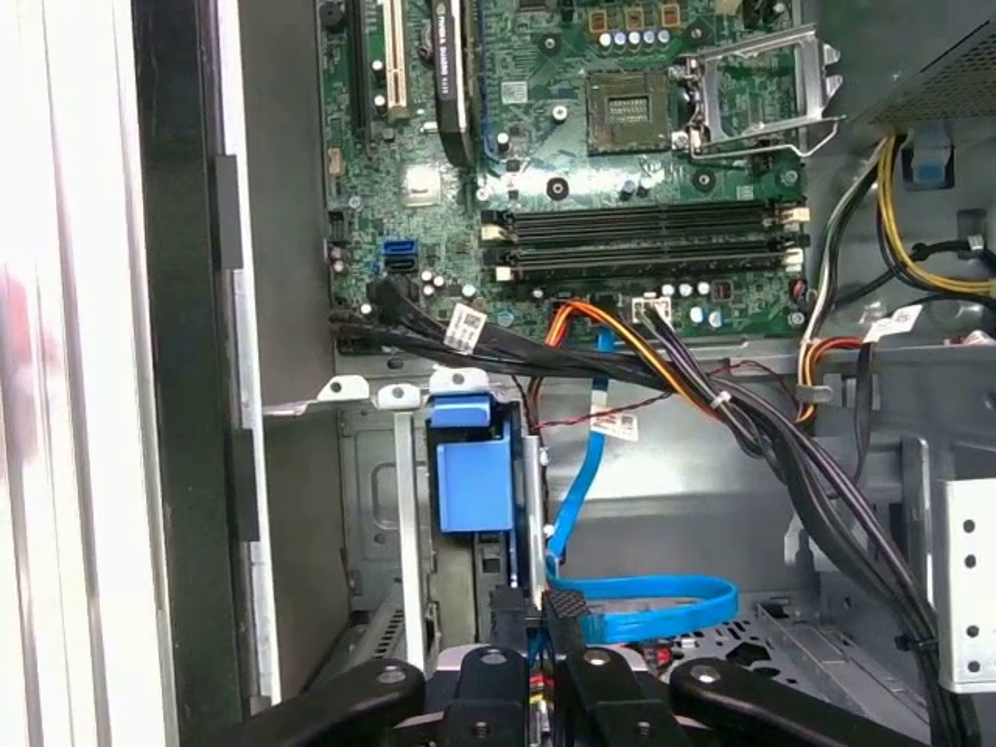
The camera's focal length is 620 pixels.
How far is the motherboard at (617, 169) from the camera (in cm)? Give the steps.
True size ≈ 24.5 cm
Endpoints: (326, 169), (802, 169)
Size in the image = 802 - 326 = 476 px
Depth = focal length · true size / size in the image = 620 · 24.5 / 476 = 31.9 cm
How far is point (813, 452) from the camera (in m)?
0.25
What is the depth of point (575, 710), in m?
0.11
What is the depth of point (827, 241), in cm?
31.0
